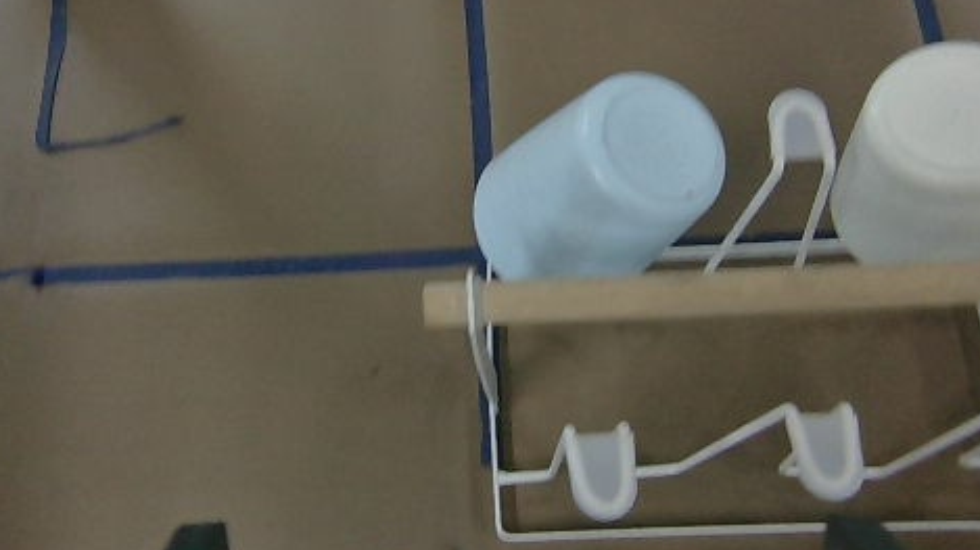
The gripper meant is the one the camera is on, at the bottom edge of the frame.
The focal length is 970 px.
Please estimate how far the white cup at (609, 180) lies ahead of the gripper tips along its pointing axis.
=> 17.4 centimetres.
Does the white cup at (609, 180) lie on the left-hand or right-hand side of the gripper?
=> Right.
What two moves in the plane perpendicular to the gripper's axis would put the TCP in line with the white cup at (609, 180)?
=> Right by 4.1 centimetres / up by 4.3 centimetres.
